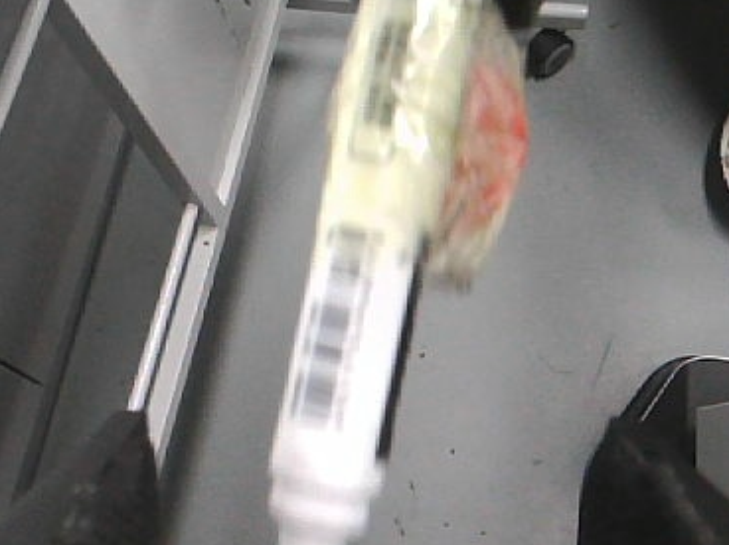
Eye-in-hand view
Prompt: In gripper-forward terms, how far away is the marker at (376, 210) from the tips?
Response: Roughly 10 mm

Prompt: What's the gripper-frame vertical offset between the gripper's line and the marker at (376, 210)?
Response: 31 mm up

